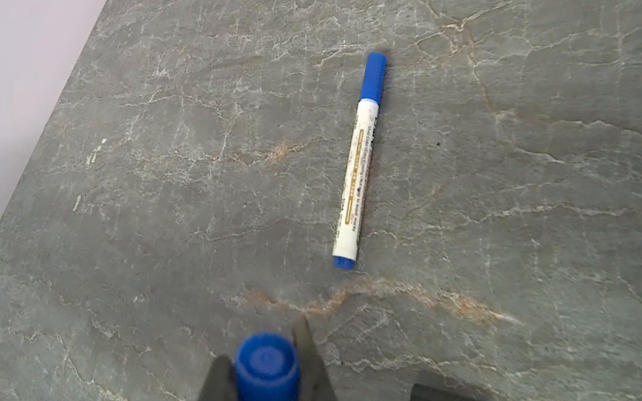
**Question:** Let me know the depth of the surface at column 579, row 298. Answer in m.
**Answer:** 0.24 m

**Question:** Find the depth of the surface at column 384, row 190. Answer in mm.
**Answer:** 303 mm

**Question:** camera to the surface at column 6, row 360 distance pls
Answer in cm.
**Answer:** 47 cm

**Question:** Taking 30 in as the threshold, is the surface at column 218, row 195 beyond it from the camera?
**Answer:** No

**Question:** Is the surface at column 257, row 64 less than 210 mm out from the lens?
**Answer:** No

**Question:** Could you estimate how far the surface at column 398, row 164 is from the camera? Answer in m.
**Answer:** 0.30 m

